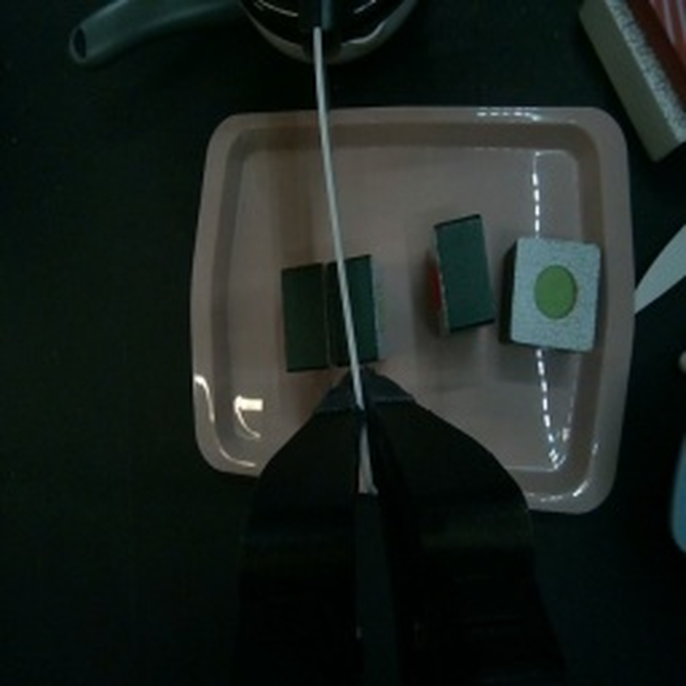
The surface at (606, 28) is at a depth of 8.5 in.
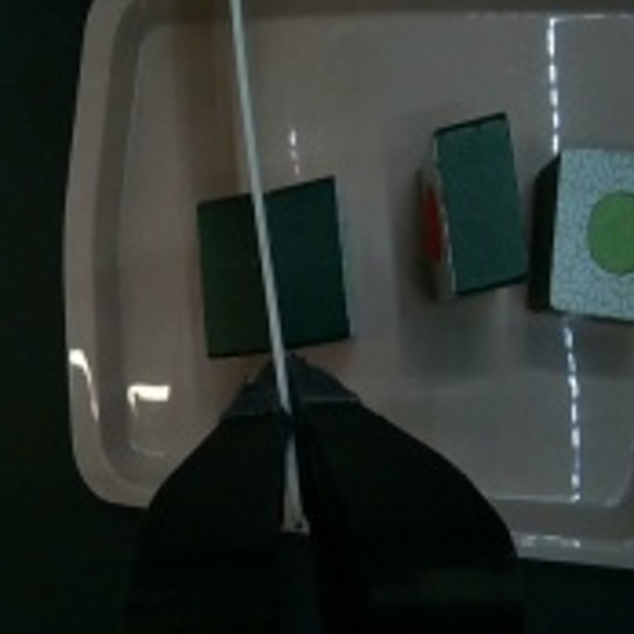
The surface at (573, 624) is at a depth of 8.2 in.
